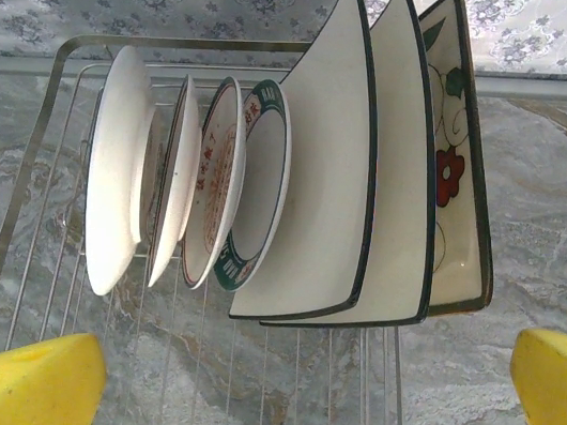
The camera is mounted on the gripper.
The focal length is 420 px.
How far in front of the tool tip does the dish rack located at <35, 151> sit along the tool axis, ignoring sideways offset? Reply in plain English.
0.274 m from the fingertips.
Is the dish rack located at <35, 151> further left than the gripper is? (Y/N)
Y
